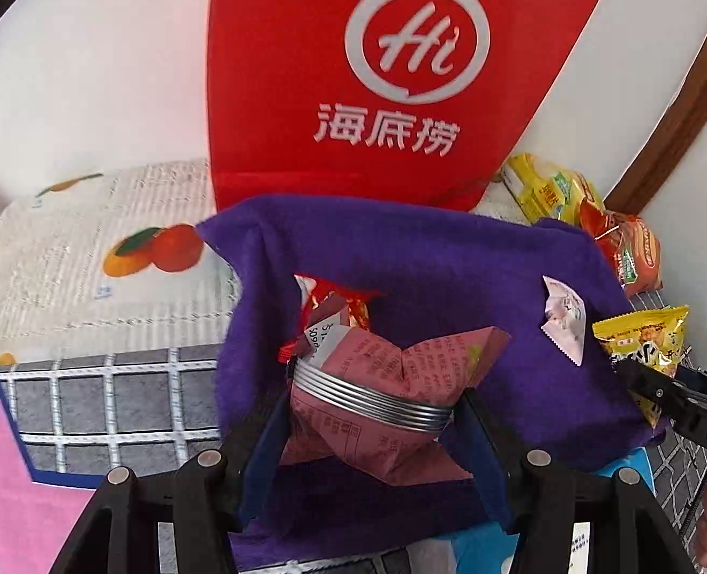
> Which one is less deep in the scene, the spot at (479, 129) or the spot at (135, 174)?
The closer one is the spot at (479, 129).
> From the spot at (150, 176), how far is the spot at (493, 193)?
The distance is about 371 mm.
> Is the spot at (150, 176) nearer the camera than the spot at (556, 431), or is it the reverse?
The spot at (556, 431) is the nearer one.
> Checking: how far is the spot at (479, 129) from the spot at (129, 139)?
About 307 mm.
